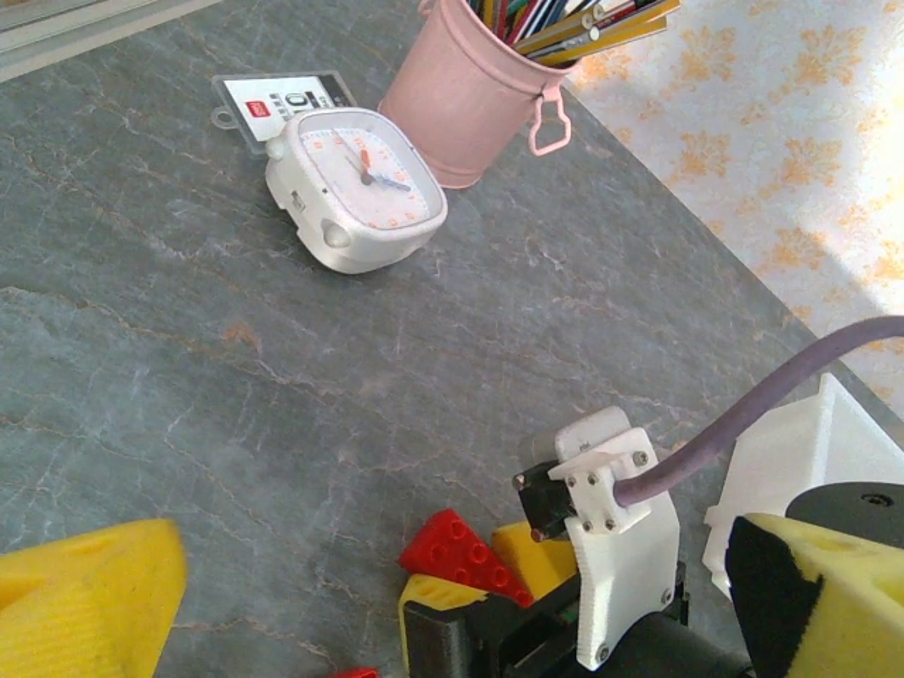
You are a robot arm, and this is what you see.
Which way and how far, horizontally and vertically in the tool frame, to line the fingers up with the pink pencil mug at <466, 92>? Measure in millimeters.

7mm right and 61mm up

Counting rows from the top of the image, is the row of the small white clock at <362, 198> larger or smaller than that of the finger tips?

Smaller

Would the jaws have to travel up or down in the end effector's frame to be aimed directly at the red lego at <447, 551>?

Down

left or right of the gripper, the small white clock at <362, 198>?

Left

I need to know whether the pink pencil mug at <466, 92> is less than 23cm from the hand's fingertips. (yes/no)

No

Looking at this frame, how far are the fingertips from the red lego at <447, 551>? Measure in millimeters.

185mm

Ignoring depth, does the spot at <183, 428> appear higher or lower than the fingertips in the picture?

Higher

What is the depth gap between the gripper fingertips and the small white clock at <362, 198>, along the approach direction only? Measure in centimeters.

24.3cm

